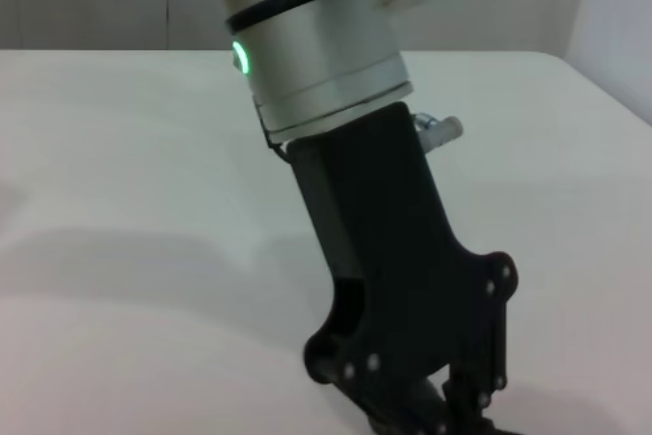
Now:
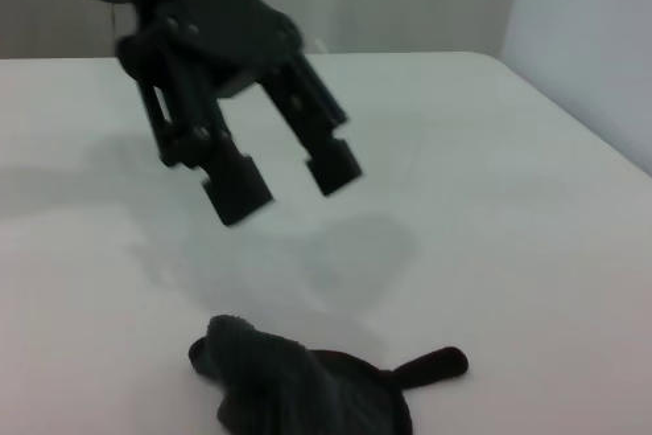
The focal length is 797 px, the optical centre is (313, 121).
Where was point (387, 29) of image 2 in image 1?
[444, 27]
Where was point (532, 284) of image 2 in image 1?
[605, 289]
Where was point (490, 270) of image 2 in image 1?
[561, 273]
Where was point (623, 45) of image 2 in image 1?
out of view
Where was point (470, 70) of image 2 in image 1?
[535, 70]
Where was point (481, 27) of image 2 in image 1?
[543, 26]
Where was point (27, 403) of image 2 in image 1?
[103, 386]
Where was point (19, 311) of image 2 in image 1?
[94, 294]
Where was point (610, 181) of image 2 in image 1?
out of view
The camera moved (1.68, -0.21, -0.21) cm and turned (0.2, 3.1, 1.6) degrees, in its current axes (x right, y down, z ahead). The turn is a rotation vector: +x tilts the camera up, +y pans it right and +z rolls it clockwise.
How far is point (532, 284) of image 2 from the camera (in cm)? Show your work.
In image 1: (605, 289)
Lens distortion: small
Corrected for the turn = (605, 289) rotated by (-0.2, -3.1, -1.6) degrees = (562, 281)
Disparity in x = 562 - 532 = 30 px
Pixels from centre = 562 - 313 = 249 px
Depth = (focal length × move right - pixels from centre × move ahead) / disparity = (797 × 1.68 - 249 × (-0.21)) / 30 = (1338.96 - (-52.29)) / 30 = 1391.25 / 30 = 46.4 cm
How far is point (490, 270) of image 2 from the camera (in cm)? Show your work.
In image 1: (561, 273)
Lens distortion: small
Corrected for the turn = (561, 273) rotated by (-0.2, -3.1, -1.6) degrees = (519, 267)
Disparity in x = 519 - 490 = 29 px
Pixels from centre = 519 - 313 = 206 px
Depth = (focal length × move right - pixels from centre × move ahead) / disparity = (797 × 1.68 - 206 × (-0.21)) / 29 = (1338.96 - (-43.26)) / 29 = 1382.22 / 29 = 47.7 cm
